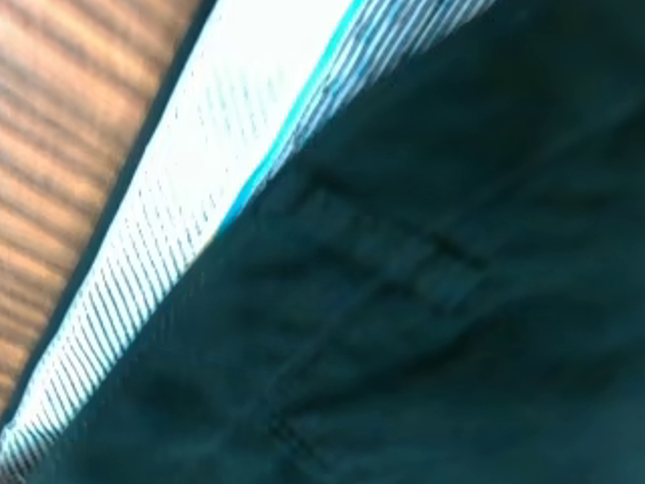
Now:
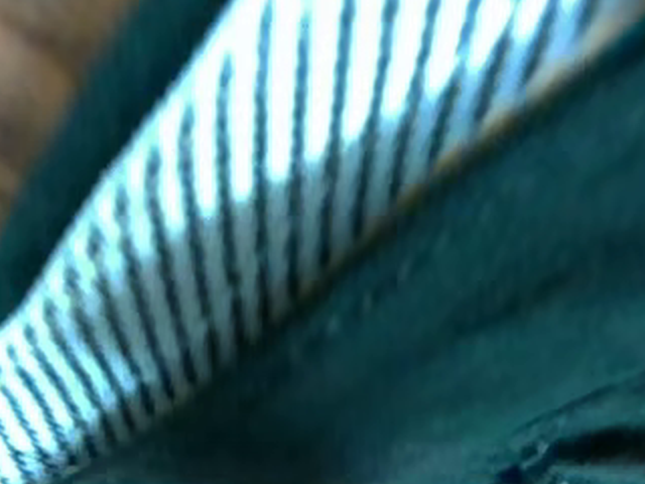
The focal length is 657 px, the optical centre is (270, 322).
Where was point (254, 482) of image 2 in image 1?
[203, 440]
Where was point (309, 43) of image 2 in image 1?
[161, 278]
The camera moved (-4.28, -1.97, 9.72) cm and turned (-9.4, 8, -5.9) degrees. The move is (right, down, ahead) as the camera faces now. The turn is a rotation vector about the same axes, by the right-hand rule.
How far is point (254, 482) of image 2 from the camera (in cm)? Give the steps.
Match in image 1: (203, 440)
Lens distortion: small
With the camera's turn undone = (203, 440) rotated by (9.4, -8, 5.9) degrees = (104, 320)
Parallax in y = 320 − 482 = -162 px
Pixels from centre = 320 − 322 = -2 px
Depth = (focal length × move down − pixels from centre × move ahead) ÷ parallax = (657 × (-1.97) − (-2) × 9.72) ÷ (-162) = (-1294.29 − (-19.44)) ÷ (-162) = -1274.85 ÷ (-162) = 7.9 cm
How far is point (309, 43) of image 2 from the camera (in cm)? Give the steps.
Match in image 1: (161, 278)
Lens distortion: small
With the camera's turn undone = (161, 278) rotated by (9.4, -8, 5.9) degrees = (71, 147)
Parallax in x = 71 − 309 = -238 px
Pixels from centre = 71 − 270 = -199 px
Depth = (focal length × move right − pixels from centre × move ahead) ÷ parallax = (657 × (-4.28) − (-199) × 9.72) ÷ (-238) = (-2811.96 − (-1934.28)) ÷ (-238) = -877.68 ÷ (-238) = 3.7 cm
